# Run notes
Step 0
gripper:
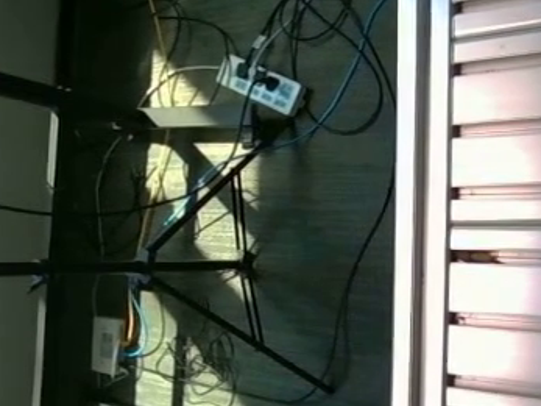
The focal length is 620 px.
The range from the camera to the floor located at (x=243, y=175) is 4.1 ft.
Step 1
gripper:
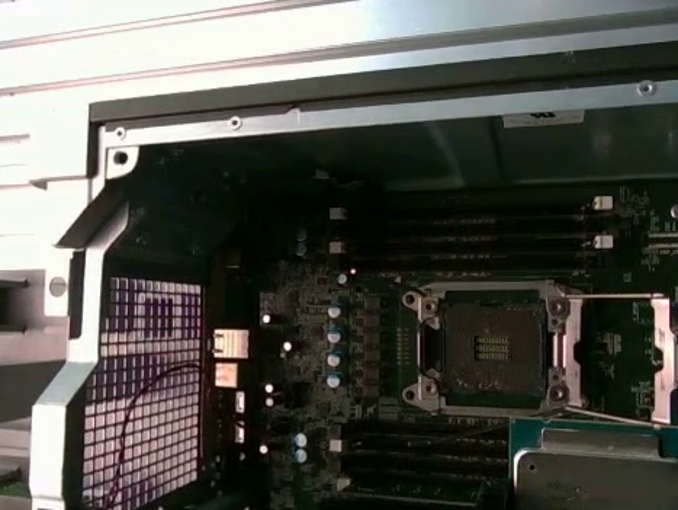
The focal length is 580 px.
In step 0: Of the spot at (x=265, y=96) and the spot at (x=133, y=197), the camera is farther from the spot at (x=133, y=197).
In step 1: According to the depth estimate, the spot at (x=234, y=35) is 1.1 ft from the camera.
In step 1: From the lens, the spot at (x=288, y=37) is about 1.1 ft away.
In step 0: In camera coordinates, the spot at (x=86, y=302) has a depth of 4.8 ft.
